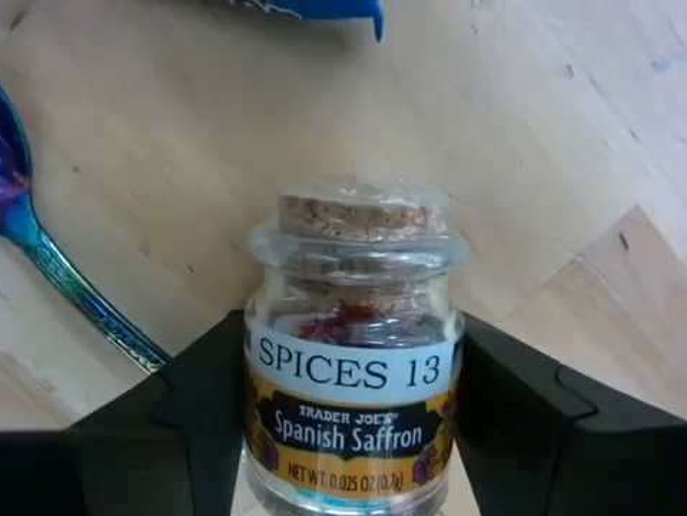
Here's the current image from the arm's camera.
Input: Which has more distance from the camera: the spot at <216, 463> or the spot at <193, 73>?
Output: The spot at <193, 73>
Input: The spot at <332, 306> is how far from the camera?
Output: 73mm
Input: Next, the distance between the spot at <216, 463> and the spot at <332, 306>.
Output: 31mm
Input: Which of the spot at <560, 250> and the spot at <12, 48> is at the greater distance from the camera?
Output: The spot at <560, 250>
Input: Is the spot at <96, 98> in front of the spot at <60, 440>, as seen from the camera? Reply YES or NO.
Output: NO
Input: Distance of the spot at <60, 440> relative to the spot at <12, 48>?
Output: 94mm
